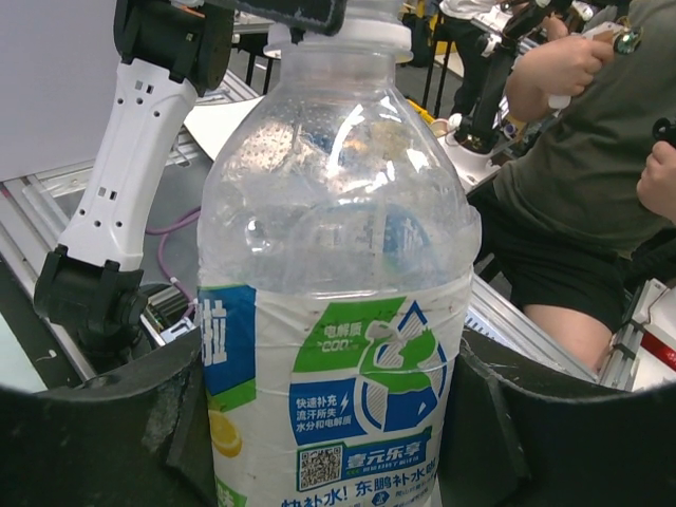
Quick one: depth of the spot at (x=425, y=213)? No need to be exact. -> Approximately 89 mm
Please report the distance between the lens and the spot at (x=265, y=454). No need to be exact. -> Approximately 90 mm
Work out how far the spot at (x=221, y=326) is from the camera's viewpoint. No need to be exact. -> Approximately 84 mm
